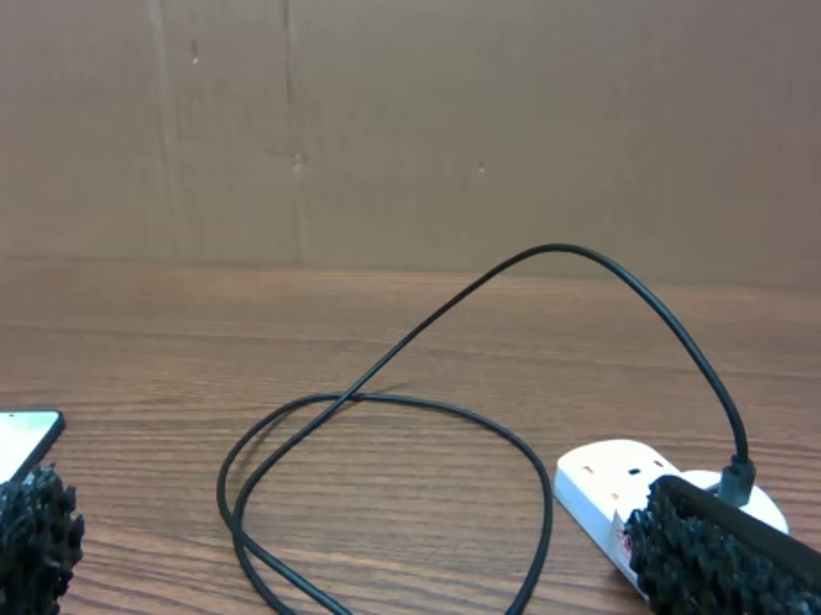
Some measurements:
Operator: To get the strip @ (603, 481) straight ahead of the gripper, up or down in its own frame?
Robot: It's down in the gripper's frame.
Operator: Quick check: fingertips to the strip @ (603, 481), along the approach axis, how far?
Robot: 17.2 cm in the pointing direction.
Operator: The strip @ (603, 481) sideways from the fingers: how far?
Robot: From here, 12.9 cm right.
